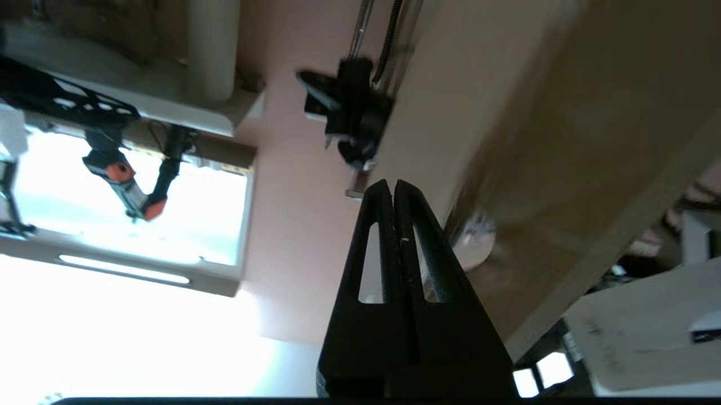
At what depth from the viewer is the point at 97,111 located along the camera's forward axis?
738 millimetres

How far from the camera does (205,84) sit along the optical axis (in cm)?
86.6

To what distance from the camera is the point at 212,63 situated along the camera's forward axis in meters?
0.847

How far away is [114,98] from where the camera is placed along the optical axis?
76.3 centimetres

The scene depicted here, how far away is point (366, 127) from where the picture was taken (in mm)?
504

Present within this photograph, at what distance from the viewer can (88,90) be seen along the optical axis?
737mm

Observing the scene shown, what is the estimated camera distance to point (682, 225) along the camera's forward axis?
54.5 cm

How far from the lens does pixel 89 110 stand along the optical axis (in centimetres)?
73.5

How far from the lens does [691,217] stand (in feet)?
1.740

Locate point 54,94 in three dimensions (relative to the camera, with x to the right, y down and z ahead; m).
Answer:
(-0.610, -0.213, 0.710)
